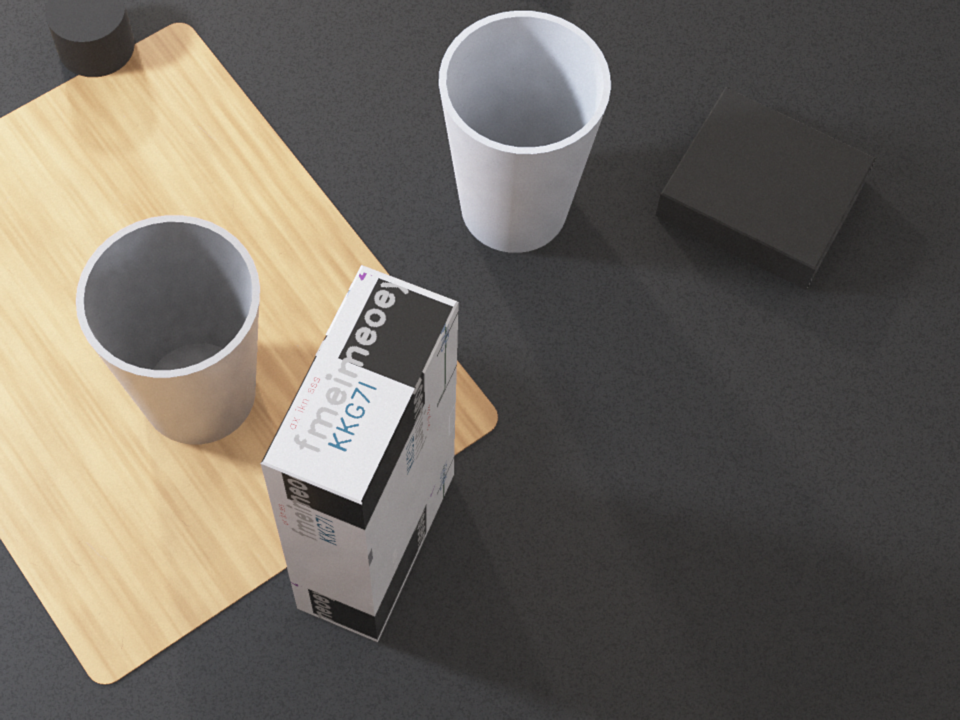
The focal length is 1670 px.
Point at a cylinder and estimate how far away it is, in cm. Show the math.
Pixel: (91, 35)
Endpoints: (53, 39), (133, 39)
Apparent span = 133 - 53 = 80 px
Real span ≈ 3.9 cm
Distance from the camera = focal length * real span / apparent span = 1670 * 3.9 / 80 = 81.4 cm
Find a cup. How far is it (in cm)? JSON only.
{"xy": [176, 321], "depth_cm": 75.0}
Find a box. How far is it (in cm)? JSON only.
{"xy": [366, 451], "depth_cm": 56.9}
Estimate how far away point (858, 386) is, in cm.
77.3
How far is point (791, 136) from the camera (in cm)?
80.4
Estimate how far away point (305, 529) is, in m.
0.613
